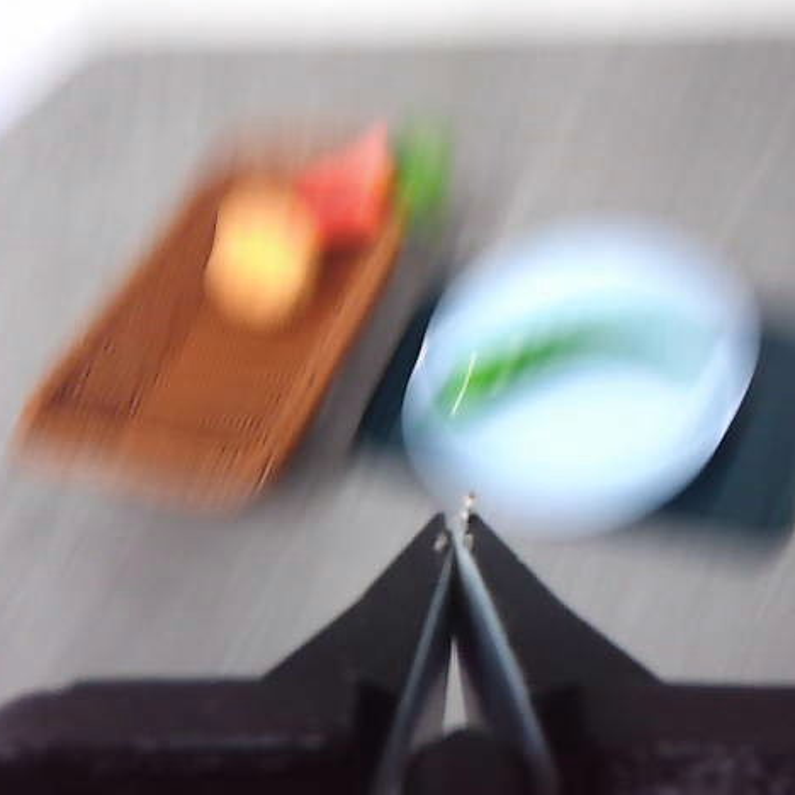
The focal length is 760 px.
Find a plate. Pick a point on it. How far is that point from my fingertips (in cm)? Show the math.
Where the fingertips would meet: pixel (461, 568), depth ≈ 12.3 cm
Plate: pixel (661, 440), depth ≈ 43.3 cm
Forward = object depth − fingertip depth = 43.3 − 12.3 = 31.0 cm
Right of the fingertips ≈ 11.6 cm
Down from the fingertips ≈ 0.2 cm
Distance = √(forward² + right² + down²) = √(31.0² + 11.6² + 0.2²) = 33.1 cm
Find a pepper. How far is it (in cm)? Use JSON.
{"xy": [527, 364], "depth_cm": 48.4}
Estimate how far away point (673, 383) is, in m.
0.457
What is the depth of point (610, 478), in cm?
42.7
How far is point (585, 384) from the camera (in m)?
0.473
